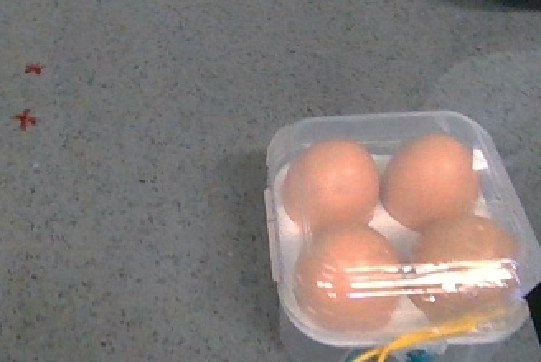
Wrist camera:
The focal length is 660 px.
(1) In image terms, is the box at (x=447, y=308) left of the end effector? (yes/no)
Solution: no
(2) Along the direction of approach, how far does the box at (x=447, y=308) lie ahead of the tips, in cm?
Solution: 10.6 cm from the fingertips.
